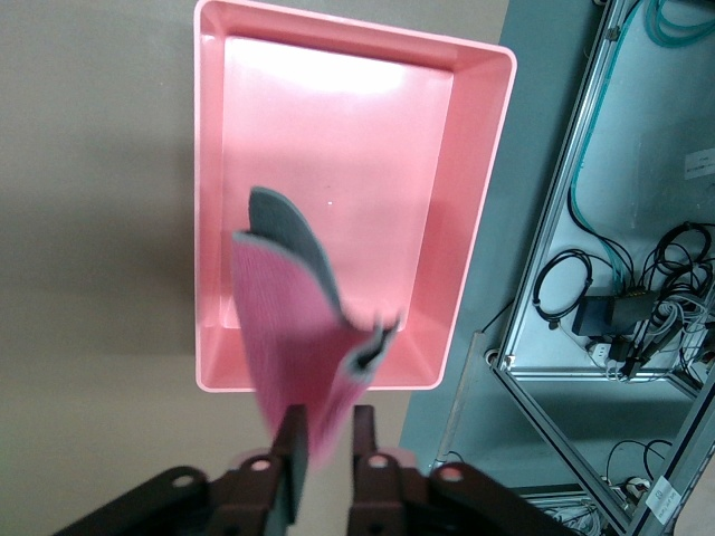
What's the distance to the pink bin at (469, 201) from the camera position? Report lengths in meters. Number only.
0.399
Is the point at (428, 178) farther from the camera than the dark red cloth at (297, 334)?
yes
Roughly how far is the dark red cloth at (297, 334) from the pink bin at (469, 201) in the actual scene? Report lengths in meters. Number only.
0.237
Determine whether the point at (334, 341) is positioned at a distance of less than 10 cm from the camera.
no
